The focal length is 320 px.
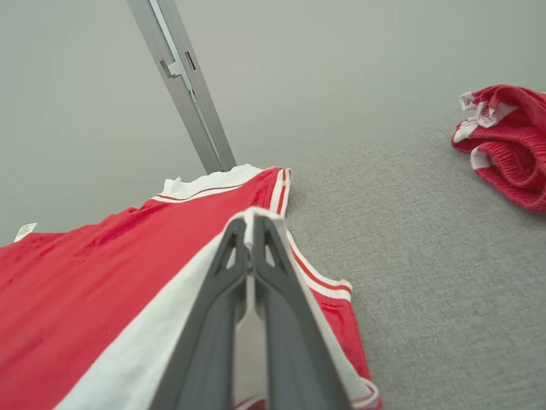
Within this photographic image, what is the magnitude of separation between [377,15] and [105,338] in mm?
644

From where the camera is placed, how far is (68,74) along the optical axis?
599 millimetres

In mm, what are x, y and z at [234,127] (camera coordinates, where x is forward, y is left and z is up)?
(686, 84, 168)

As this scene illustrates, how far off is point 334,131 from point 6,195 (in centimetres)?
83.2

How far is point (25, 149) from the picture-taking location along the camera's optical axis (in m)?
0.680

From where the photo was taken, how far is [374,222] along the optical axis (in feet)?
0.853

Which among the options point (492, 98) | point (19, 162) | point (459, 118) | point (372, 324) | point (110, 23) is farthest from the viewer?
point (19, 162)

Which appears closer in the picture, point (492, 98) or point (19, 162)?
point (492, 98)

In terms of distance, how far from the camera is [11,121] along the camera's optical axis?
0.642 metres

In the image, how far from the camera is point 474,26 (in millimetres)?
596

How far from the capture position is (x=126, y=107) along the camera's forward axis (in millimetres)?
646

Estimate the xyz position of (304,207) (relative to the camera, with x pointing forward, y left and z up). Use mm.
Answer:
(302, -28, -2)

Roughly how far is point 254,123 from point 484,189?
1.623 feet

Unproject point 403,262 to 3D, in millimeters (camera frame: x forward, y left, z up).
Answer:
(224, -87, -38)

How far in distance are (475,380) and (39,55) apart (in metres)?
0.795

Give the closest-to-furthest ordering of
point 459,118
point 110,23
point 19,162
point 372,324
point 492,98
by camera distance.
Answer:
point 372,324 < point 492,98 < point 459,118 < point 110,23 < point 19,162

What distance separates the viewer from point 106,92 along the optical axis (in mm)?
625

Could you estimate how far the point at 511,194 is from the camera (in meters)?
0.239

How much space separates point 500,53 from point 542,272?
0.598 m

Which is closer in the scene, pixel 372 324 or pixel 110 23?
pixel 372 324

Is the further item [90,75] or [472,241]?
[90,75]

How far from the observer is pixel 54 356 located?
225mm

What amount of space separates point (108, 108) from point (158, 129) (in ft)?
0.372
